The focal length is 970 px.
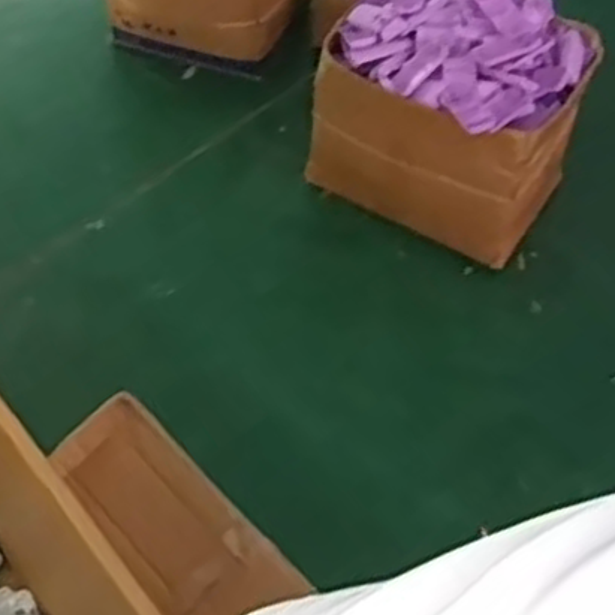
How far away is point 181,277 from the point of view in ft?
4.51

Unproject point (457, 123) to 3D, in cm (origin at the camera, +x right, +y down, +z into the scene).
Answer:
(19.6, -24.2, 127.7)

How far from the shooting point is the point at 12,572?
878 millimetres

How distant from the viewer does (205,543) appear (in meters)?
0.91

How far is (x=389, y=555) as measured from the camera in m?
1.25

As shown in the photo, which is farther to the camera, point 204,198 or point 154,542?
point 204,198

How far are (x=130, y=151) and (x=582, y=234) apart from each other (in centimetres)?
71.2

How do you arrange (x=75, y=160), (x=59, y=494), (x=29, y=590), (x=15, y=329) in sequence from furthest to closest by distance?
1. (x=75, y=160)
2. (x=15, y=329)
3. (x=29, y=590)
4. (x=59, y=494)

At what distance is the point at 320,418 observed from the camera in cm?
125.0

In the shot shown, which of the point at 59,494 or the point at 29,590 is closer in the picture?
the point at 59,494

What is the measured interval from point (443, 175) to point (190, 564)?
68.3 centimetres

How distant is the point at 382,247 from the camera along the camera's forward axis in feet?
4.88

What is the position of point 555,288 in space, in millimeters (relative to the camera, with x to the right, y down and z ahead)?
(358, -33, 1458)

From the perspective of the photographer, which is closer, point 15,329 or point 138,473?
point 138,473

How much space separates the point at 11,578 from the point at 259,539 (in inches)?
8.69

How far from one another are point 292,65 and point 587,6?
0.58 m

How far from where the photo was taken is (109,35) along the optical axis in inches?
66.16

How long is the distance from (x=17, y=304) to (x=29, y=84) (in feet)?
1.68

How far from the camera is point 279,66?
1745mm

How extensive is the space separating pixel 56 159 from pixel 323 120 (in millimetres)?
453

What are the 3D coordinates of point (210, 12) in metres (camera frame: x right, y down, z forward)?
(-0.160, -0.488, 1.559)

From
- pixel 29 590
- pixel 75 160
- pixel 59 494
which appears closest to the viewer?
pixel 59 494

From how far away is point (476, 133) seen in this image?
127.7 cm
